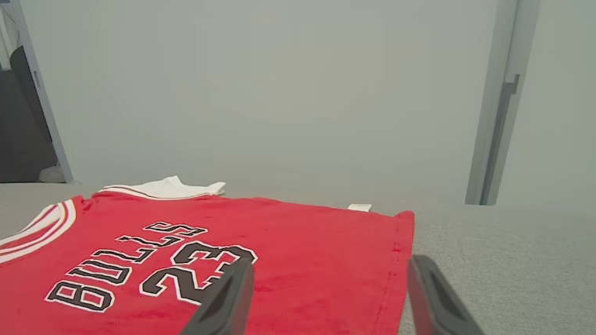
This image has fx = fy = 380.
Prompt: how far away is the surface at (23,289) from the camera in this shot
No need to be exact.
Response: Approx. 13 inches

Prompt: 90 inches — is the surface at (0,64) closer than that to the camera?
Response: Yes

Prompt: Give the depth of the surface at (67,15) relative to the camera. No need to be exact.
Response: Approx. 35 inches

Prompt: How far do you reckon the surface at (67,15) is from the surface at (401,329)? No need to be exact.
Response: Approx. 37 inches

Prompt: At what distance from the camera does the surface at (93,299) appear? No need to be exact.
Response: Approx. 12 inches

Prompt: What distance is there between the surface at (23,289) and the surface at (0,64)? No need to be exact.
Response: Approx. 73 inches

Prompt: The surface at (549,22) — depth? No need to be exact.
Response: Approx. 27 inches

